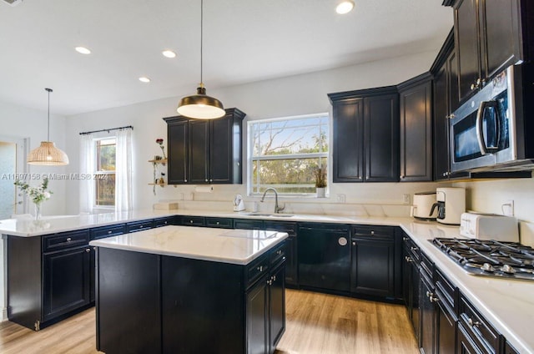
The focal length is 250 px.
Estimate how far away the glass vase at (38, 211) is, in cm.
312.1
